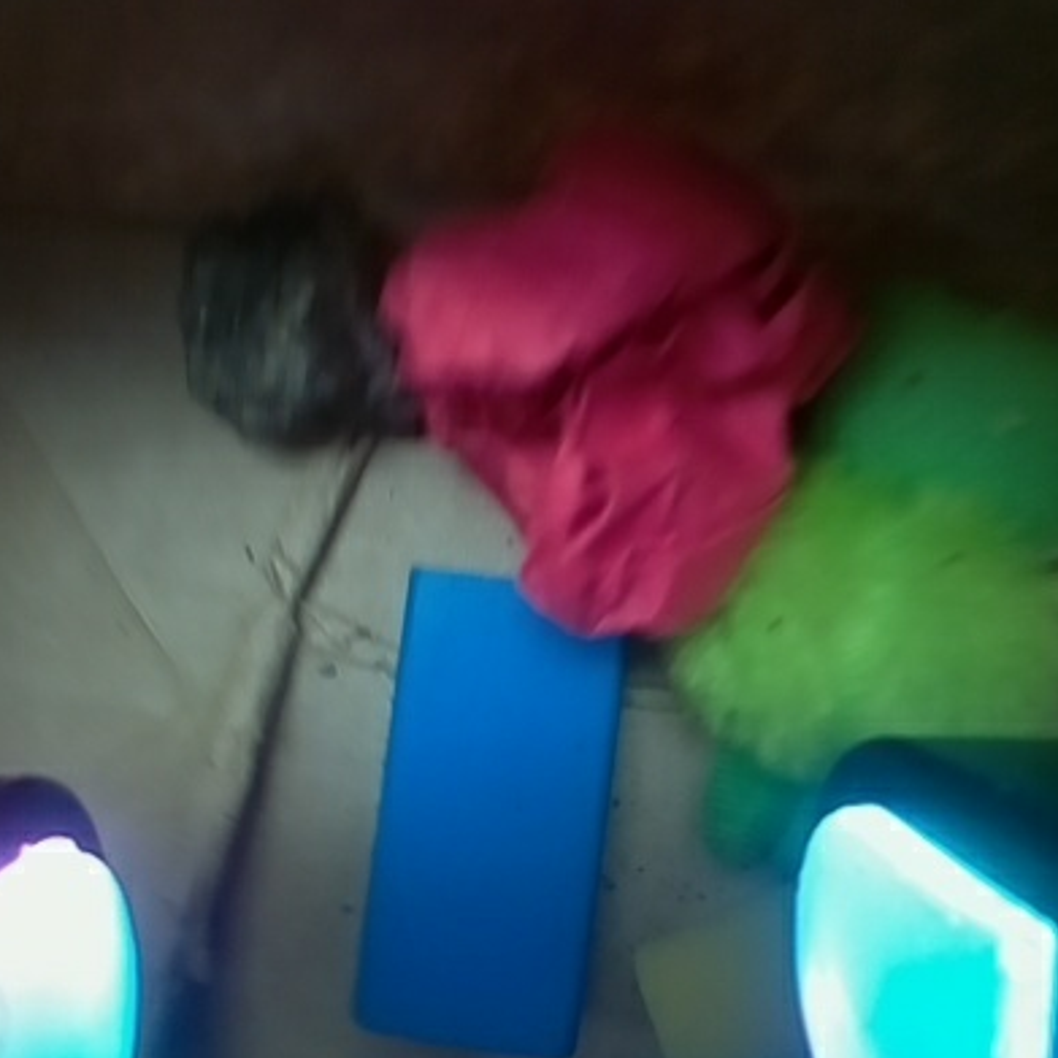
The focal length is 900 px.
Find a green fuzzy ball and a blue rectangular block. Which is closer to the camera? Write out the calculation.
Green fuzzy ball: pixel (905, 602), depth ≈ 8.9 cm
Blue rectangular block: pixel (491, 807), depth ≈ 11.4 cm
Comparison: 8.9 < 11.4
Answer: green fuzzy ball
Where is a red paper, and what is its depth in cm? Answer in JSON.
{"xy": [621, 385], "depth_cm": 9.2}
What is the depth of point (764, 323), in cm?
9.0
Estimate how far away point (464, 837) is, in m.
0.114
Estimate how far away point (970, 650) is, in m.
0.087
